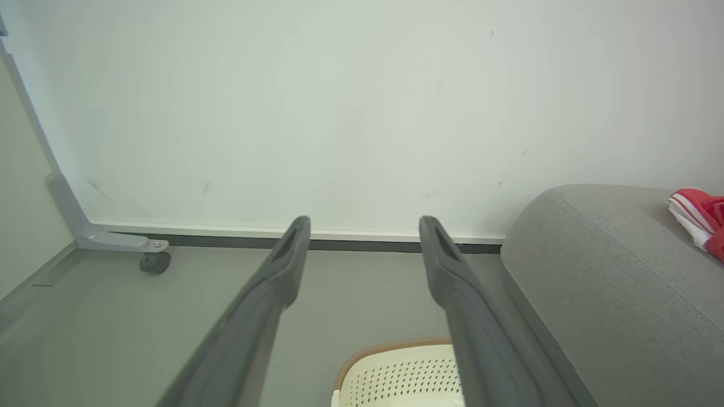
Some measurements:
From this vantage point, how far off is the spot at <379, 175>? Roughly is fine.

It's about 69 centimetres away.

What's the range from the camera to the spot at <500, 143>? Roughly is fine.

Somewhere near 67 centimetres.

Can you tell me whether the spot at <172, 14> or the spot at <392, 252> is closer to the camera?

The spot at <172, 14> is the nearer one.

What's the distance from my viewpoint to the spot at <369, 73>? Roughly is fine.

It's roughly 56 centimetres from the lens.

How far is the spot at <385, 40> from where the picture was taken? Roughly is fine.

About 53 centimetres.

Guess how far the spot at <546, 52> is from the lens. Roughly is fine.

57 centimetres from the camera.

Measure how far the spot at <379, 175> and the spot at <172, 14> are from each other. Roughly is fine.

The distance is about 52 centimetres.

Estimate how far the spot at <500, 143> lies from the spot at <385, 40> in the physical scene. Roughly is fine.

They're about 37 centimetres apart.

